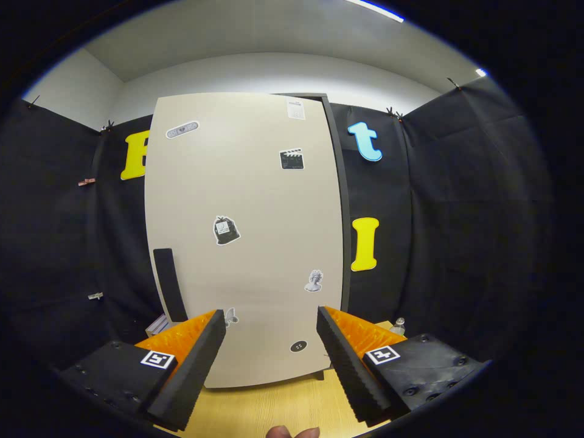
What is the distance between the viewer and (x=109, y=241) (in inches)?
25.65

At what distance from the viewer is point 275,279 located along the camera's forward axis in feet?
1.048

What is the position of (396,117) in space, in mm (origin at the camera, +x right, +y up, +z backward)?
(731, 793, -1052)

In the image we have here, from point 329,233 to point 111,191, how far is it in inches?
39.76

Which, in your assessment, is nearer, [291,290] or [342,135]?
[291,290]

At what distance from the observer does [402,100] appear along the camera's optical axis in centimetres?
110.2

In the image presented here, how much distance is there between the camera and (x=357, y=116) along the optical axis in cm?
100.0

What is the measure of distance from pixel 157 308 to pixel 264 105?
1023mm

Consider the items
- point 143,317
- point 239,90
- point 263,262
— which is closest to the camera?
point 263,262

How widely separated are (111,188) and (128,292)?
1.987ft

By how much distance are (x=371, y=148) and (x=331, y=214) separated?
2.832ft

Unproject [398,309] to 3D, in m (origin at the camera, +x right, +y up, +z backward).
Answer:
(0.760, -0.693, -1.102)

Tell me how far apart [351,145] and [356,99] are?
44.7cm

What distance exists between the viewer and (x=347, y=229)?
37.7cm

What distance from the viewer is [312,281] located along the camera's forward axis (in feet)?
1.135

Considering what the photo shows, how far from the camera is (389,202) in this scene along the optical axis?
1037 millimetres

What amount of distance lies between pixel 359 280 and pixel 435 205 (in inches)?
25.29

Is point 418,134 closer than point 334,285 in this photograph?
No

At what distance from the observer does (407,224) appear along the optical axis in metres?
1.067

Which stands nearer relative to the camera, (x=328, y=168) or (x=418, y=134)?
(x=328, y=168)

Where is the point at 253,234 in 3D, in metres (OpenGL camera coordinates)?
(-0.059, -0.028, -0.308)

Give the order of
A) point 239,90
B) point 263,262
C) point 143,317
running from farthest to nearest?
point 239,90, point 143,317, point 263,262

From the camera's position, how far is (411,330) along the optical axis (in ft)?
3.028
